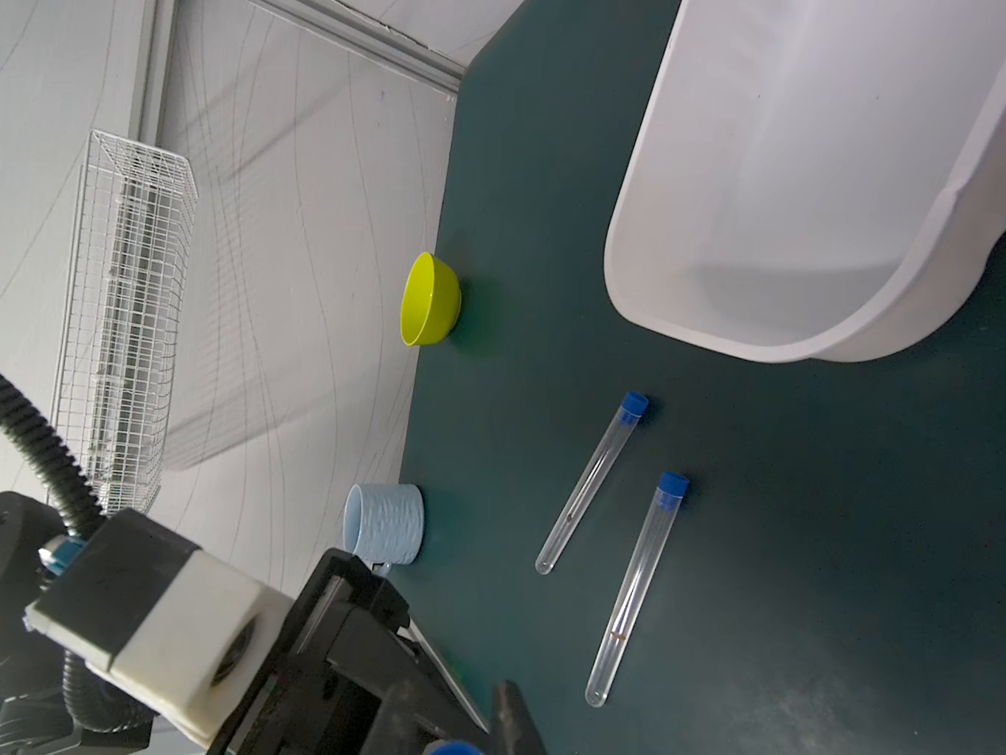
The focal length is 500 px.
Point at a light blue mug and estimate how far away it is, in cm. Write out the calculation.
Pixel: (383, 518)
Edges: (344, 523), (423, 524)
Size in pixels = √((423 − 344)² + (524 − 523)²) = 79 px
Real size ≈ 10.6 cm
Distance = focal length × real size / size in pixels = 500 × 10.6 / 79 = 67.1 cm
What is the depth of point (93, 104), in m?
0.587
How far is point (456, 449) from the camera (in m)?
0.586
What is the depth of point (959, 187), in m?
0.151
